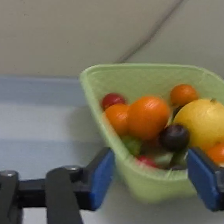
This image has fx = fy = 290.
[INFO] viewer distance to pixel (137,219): 8.7 inches
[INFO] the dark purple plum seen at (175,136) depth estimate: 9.5 inches
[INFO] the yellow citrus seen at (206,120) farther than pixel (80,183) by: 5.8 inches
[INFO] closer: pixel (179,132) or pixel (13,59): pixel (179,132)
